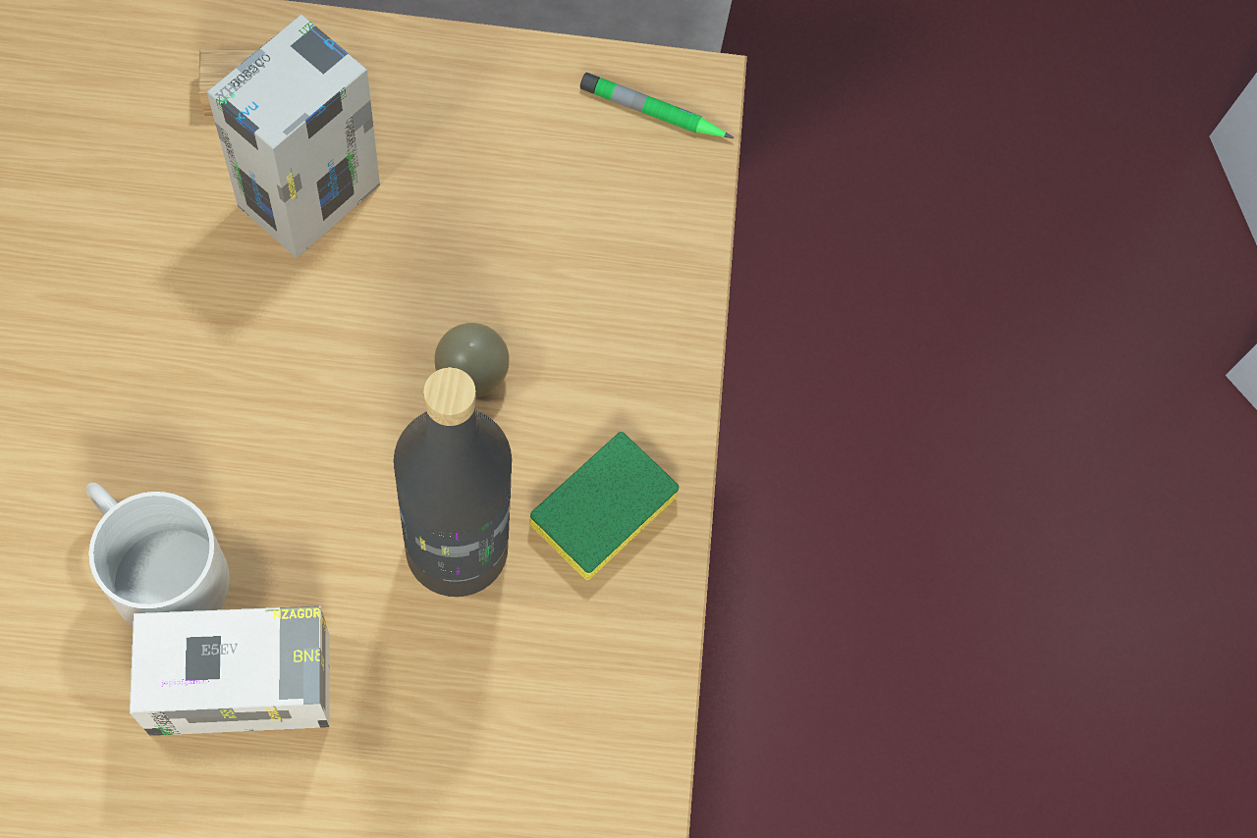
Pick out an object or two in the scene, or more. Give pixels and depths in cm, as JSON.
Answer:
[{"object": "sponge", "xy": [603, 505], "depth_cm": 128.4}]

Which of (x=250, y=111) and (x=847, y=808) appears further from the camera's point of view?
(x=847, y=808)

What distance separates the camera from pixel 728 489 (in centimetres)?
213.3

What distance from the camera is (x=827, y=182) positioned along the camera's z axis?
7.567 feet

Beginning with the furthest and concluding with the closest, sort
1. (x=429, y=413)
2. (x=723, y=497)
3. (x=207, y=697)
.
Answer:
(x=723, y=497)
(x=207, y=697)
(x=429, y=413)

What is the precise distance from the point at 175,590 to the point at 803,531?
3.349 feet

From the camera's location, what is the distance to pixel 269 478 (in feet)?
4.256

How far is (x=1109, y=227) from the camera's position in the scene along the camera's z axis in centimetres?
231.4

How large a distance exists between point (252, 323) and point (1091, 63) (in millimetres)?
1480

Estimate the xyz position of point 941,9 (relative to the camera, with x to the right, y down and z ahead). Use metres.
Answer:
(0.437, -0.573, 2.425)

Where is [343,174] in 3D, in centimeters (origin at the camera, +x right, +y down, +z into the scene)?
(-21.8, -18.8, 132.8)

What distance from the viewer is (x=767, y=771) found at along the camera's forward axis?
2.007 meters

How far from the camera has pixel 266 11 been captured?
1.449m

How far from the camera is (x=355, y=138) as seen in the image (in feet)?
4.276

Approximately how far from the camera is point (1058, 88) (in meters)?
2.390

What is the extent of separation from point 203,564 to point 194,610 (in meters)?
0.058

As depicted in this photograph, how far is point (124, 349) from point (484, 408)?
0.279 m

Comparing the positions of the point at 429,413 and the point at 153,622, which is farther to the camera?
the point at 153,622
